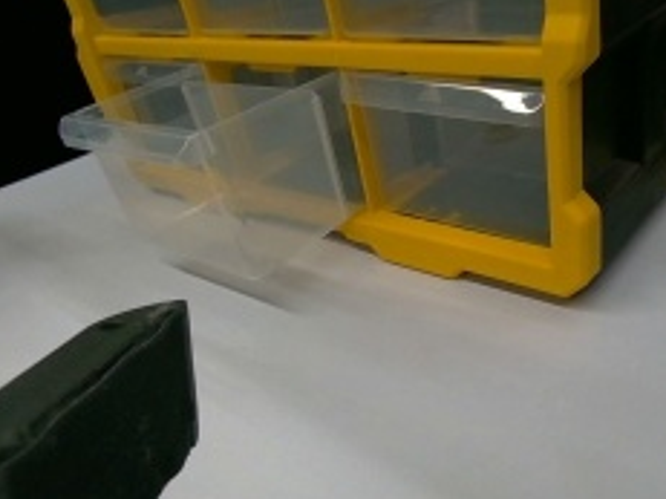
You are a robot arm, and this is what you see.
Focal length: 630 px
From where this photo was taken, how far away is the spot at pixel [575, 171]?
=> It's about 25.3 cm away.
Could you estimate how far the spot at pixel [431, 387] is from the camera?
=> 25.8 cm from the camera.
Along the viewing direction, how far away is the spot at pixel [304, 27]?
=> 33.3 cm.
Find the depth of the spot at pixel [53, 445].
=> It's 6.5 cm away.
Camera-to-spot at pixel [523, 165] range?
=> Close to 27.3 cm.
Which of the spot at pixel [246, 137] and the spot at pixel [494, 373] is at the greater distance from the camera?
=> The spot at pixel [246, 137] is deeper.
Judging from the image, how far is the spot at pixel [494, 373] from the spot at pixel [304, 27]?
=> I'd say 20.0 cm.
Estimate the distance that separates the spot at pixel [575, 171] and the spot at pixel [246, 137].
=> About 14.9 cm apart.
